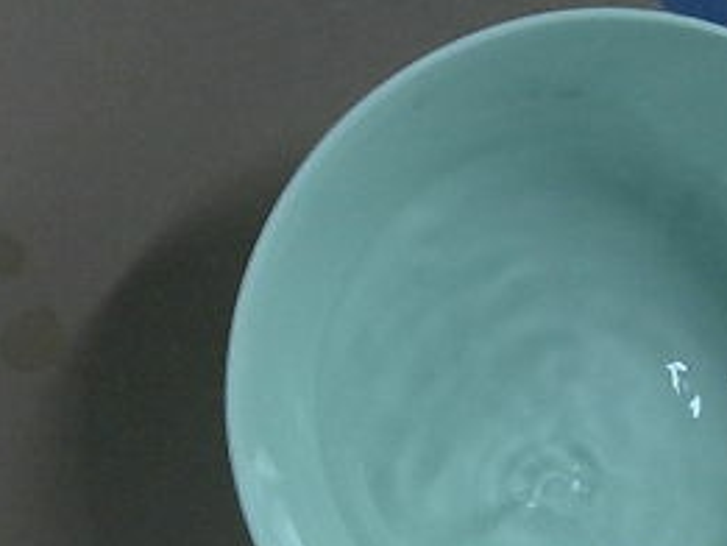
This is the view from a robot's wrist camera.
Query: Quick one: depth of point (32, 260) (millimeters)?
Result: 243 millimeters
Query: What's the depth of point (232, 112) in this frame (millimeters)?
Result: 246 millimeters
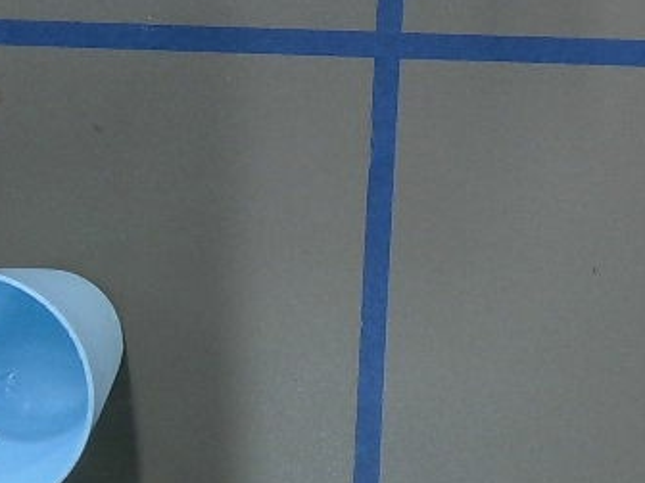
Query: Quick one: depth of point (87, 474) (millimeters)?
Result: 358 millimeters
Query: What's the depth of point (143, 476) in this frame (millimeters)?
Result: 357 millimeters
